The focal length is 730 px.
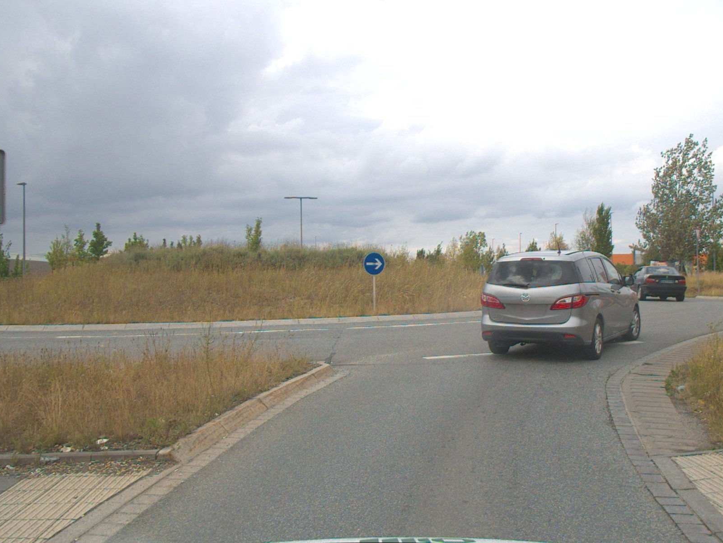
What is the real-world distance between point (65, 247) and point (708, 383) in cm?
6734

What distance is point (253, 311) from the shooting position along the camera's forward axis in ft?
60.0

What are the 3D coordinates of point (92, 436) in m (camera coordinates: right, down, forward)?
(-2.11, 1.23, 5.78)

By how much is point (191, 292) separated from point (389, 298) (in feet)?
19.0

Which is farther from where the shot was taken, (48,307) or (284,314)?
(48,307)

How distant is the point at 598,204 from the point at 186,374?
2353 inches

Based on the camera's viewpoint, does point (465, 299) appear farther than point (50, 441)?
Yes

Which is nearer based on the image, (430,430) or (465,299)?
(430,430)

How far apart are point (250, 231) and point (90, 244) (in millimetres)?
48585

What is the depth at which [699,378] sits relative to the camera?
8.97 meters

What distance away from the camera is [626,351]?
11720 millimetres

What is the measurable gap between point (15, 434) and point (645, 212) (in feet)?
178

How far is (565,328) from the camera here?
10.3 meters

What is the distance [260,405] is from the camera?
765cm

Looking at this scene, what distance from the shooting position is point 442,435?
21.5 ft

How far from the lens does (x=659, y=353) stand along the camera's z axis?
453 inches

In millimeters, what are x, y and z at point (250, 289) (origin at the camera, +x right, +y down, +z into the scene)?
(-3249, 513, 21490)

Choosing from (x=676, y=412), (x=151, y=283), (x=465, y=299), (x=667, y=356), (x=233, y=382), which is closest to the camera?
(x=676, y=412)

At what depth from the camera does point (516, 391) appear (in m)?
8.41

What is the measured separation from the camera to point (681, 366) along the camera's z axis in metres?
9.74

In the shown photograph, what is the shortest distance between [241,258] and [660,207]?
4036cm

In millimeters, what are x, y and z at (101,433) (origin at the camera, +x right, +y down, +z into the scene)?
(-2150, 1276, 6104)

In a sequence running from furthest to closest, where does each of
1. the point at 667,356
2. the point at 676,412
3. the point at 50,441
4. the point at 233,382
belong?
the point at 667,356 → the point at 233,382 → the point at 676,412 → the point at 50,441
